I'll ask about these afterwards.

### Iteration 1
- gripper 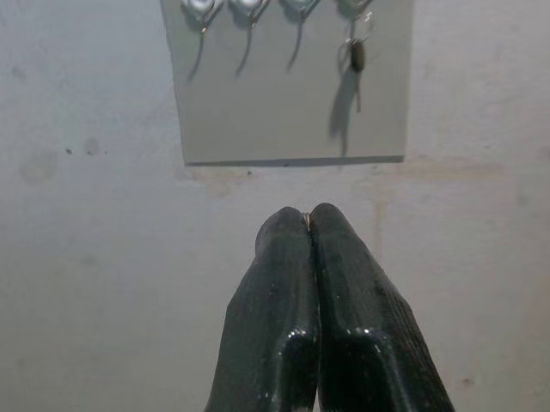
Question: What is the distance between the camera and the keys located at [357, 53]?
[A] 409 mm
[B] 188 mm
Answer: A


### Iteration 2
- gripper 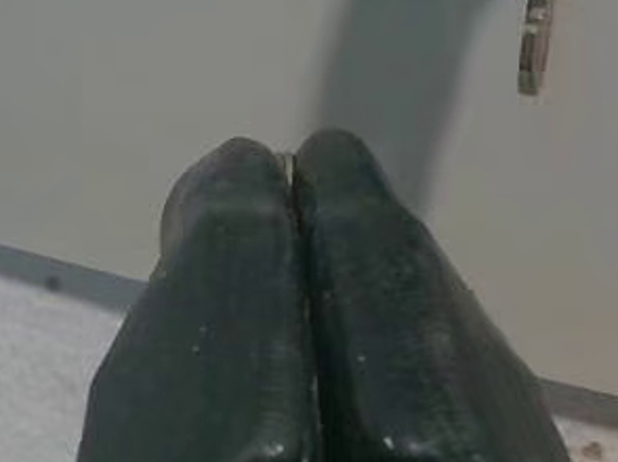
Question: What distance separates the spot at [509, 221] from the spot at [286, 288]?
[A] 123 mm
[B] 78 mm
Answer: B

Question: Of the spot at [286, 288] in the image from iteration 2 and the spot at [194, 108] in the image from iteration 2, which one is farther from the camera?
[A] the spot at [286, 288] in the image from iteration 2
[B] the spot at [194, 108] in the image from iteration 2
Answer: B

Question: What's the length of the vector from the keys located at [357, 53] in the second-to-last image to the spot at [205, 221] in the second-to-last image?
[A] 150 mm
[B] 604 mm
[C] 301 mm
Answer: C

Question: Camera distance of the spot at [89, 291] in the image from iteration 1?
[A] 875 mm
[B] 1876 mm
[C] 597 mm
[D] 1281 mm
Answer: C

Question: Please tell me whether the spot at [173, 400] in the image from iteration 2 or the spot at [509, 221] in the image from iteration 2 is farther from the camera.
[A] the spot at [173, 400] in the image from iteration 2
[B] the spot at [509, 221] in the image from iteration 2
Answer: B

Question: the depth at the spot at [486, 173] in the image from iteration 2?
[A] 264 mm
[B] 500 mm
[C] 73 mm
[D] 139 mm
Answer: D

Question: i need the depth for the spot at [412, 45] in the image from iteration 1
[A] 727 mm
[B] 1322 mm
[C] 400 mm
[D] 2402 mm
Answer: C

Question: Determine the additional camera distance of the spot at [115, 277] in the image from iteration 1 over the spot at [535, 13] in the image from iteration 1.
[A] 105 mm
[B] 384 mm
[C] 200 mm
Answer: C

